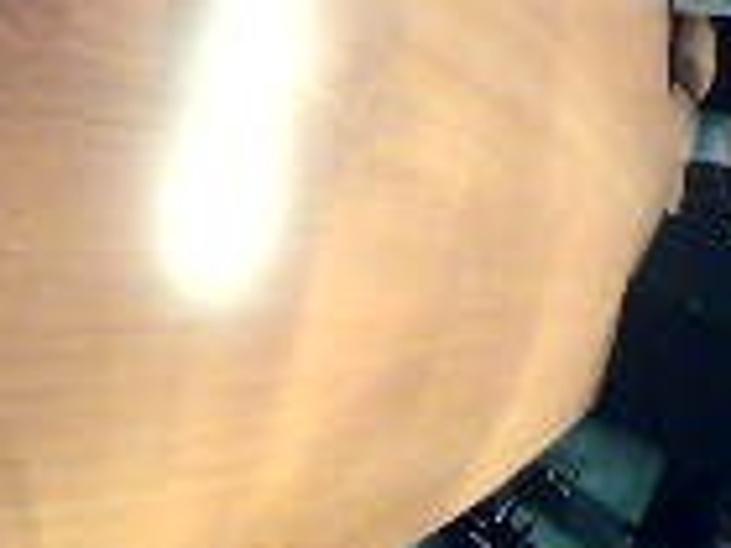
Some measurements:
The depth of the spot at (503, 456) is 37.3 cm.
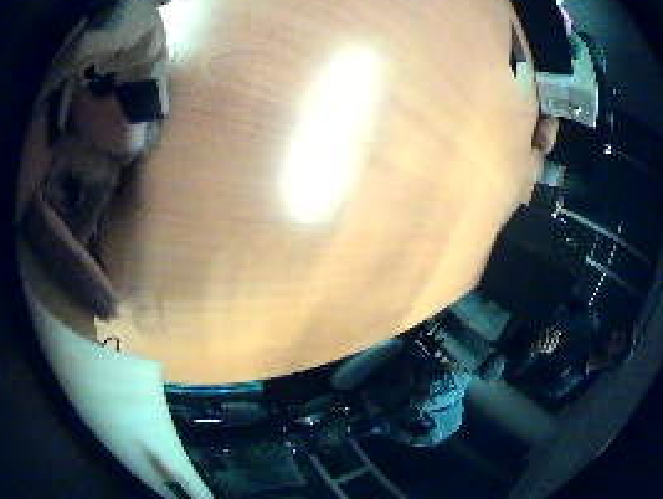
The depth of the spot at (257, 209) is 11.6 cm.
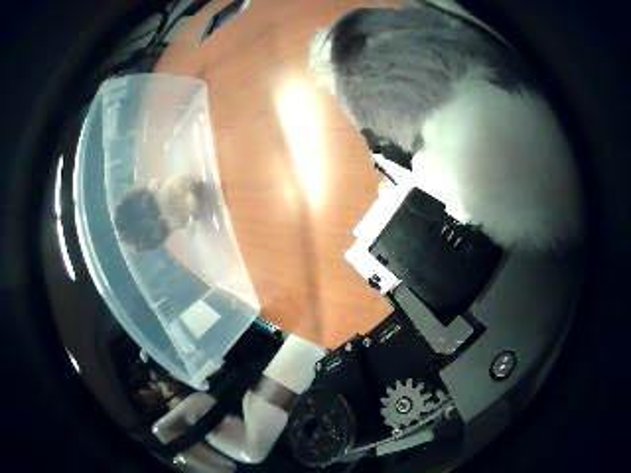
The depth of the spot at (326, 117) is 9.3 cm.
